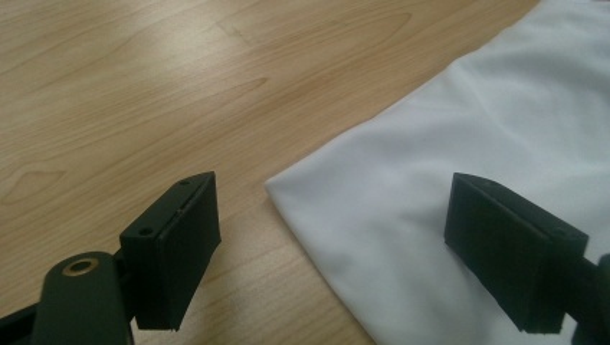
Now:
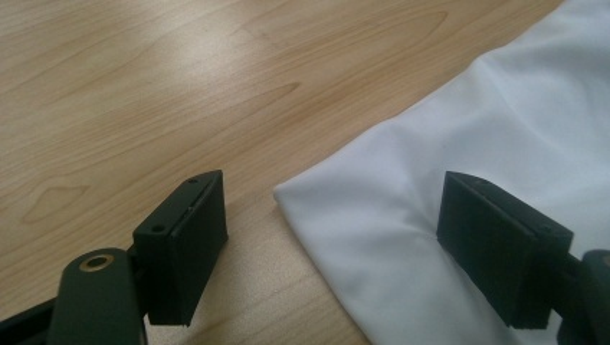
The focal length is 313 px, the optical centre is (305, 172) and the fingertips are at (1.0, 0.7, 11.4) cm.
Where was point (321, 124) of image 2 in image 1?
[286, 116]
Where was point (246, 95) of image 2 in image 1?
[217, 89]
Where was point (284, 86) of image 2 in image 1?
[253, 81]
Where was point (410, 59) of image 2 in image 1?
[373, 57]
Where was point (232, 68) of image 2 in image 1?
[205, 63]
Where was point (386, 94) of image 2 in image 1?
[348, 89]
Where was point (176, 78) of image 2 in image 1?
[151, 71]
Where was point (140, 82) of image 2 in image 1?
[116, 75]
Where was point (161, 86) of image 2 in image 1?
[137, 79]
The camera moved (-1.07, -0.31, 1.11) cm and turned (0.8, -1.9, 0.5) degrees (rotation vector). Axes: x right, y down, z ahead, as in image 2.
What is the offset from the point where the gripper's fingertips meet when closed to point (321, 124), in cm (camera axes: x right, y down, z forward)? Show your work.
In image 1: (286, 116)
Lens distortion: small
With the camera's turn undone = (286, 116) rotated by (-0.8, 1.9, -0.5) degrees = (296, 121)
Disparity in x = 296 - 321 = -25 px
Pixels from centre = 296 - 305 = -9 px
Depth = (focal length * move right - pixels from centre * move ahead) / disparity = (313 * (-1.07) - (-9) * 1.11) / (-25) = (-334.91 - (-9.99)) / (-25) = -324.92 / (-25) = 13.0 cm
Right of the camera = (x - centre x) * depth / focal length = (321 - 305) * 13.0 / 313 = 0.7 cm
Down from the camera = (y - centre y) * depth / focal length = (124 - 172) * 13.0 / 313 = -2.0 cm
From the fingertips = (right, down, depth) - fingertips = (0.7, -2.0, 13.0) - (1.0, 0.7, 11.4) = (-0.3, -2.7, 1.6) cm
If I closed now, would that point be between the fingertips? no
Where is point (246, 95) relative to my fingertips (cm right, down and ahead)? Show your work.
In image 1: (217, 89)
Lens distortion: small
With the camera's turn undone = (217, 89) rotated by (-0.8, 1.9, -0.5) degrees = (228, 95)
Disparity in x = 228 - 246 = -18 px
Pixels from centre = 228 - 305 = -77 px
Depth = (focal length * move right - pixels from centre * move ahead) / disparity = (313 * (-1.07) - (-77) * 1.11) / (-18) = (-334.91 - (-85.47)) / (-18) = -249.44 / (-18) = 13.9 cm
Right of the camera = (x - centre x) * depth / focal length = (246 - 305) * 13.9 / 313 = -2.6 cm
Down from the camera = (y - centre y) * depth / focal length = (95 - 172) * 13.9 / 313 = -3.4 cm
From the fingertips = (right, down, depth) - fingertips = (-2.6, -3.4, 13.9) - (1.0, 0.7, 11.4) = (-3.6, -4.1, 2.5) cm
If I closed now, would that point be between the fingertips? no
